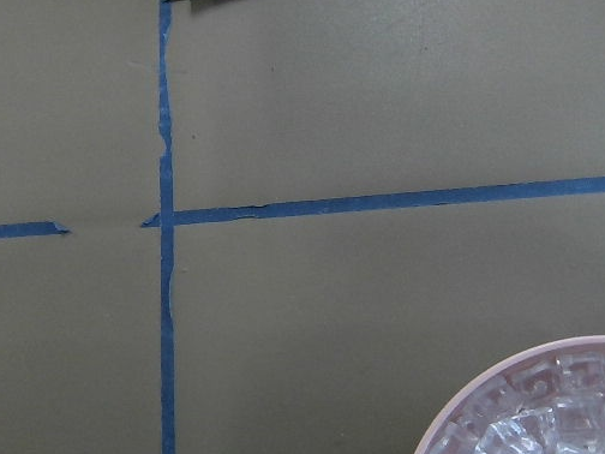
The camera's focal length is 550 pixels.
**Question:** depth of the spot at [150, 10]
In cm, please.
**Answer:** 42.2 centimetres

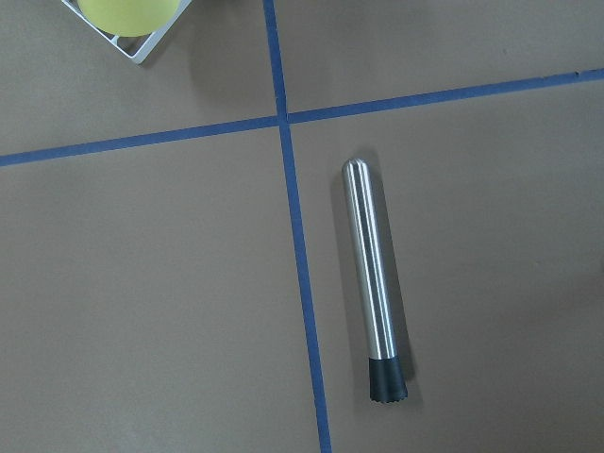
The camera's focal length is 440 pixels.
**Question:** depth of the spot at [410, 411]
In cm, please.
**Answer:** 38.9 centimetres

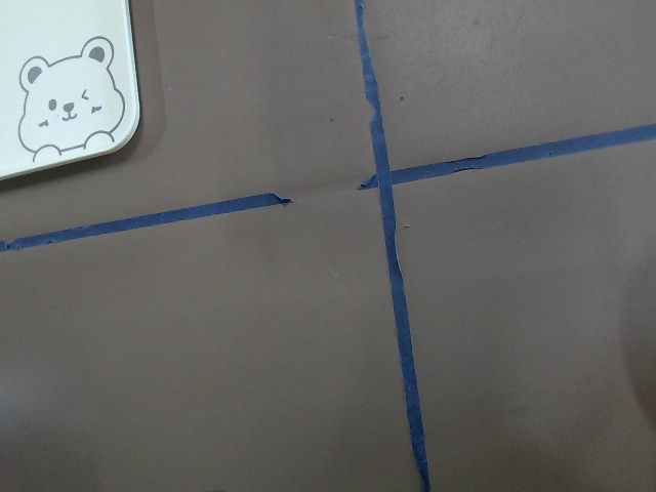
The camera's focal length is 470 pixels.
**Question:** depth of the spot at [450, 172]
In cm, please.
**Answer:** 34.0 centimetres

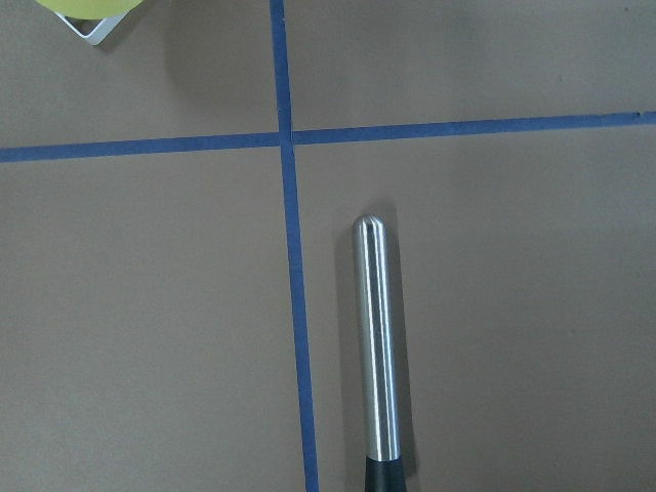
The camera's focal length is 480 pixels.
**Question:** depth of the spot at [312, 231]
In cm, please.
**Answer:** 34.7 centimetres

